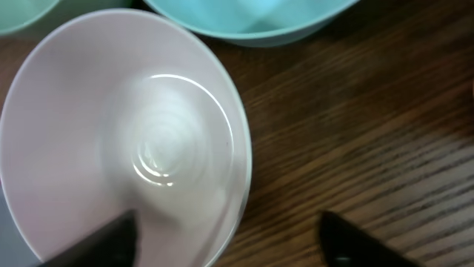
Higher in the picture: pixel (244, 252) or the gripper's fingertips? In the picture, the gripper's fingertips appear higher than pixel (244, 252).
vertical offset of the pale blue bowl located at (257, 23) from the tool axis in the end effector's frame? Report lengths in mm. Target offset 71 millimeters up.
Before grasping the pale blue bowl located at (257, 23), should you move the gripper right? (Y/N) Y
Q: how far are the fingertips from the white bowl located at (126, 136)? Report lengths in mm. 92 millimeters.
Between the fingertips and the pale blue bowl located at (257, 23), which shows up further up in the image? In the image, the pale blue bowl located at (257, 23) appears further up.
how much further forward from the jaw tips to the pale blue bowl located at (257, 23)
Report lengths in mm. Roughly 70 millimeters.
